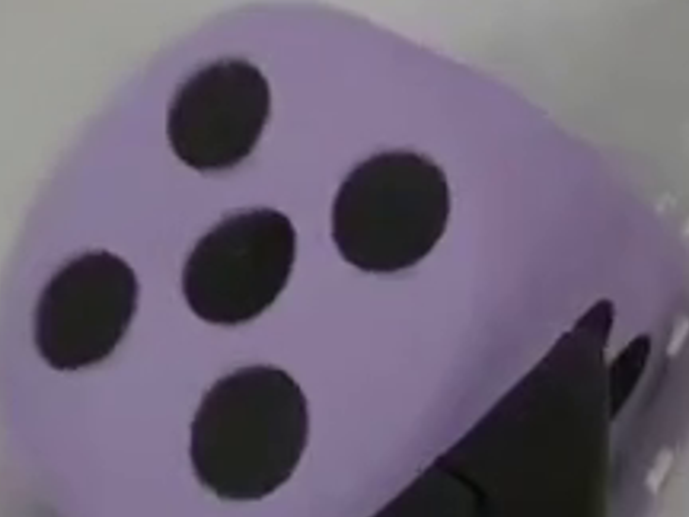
Please determine how far apart the surface at (301, 205) and the surface at (425, 279) are. Answer in cm. Number only.

2.1

What's the range from the camera to the surface at (425, 279)? Answer in cm. Number only.

13.2

Depth check: which is nearer the camera, the surface at (368, 209) or the surface at (582, 422)?

surface at (582, 422)

